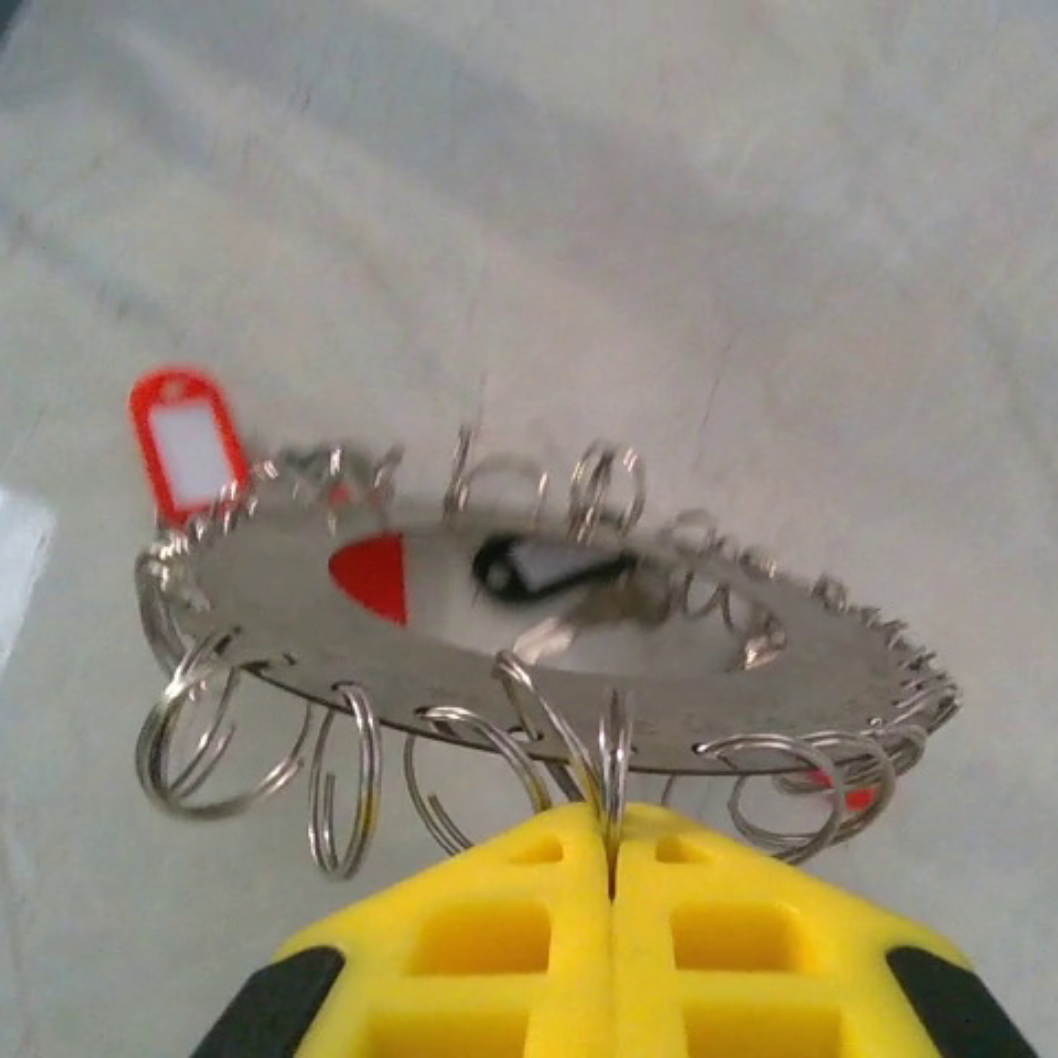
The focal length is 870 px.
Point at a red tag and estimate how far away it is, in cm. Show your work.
Pixel: (179, 450)
Endpoints: (143, 457), (234, 424)
Span in pixels = sqrt((234 - 143)**2 + (457 - 424)**2) = 97 px
Actual span ~ 2.2 cm
Depth = focal length * actual span / span in pixels = 870 * 2.2 / 97 = 19.7 cm
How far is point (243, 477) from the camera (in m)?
0.21
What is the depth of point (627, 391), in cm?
26.8
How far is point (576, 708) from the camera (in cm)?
10.6
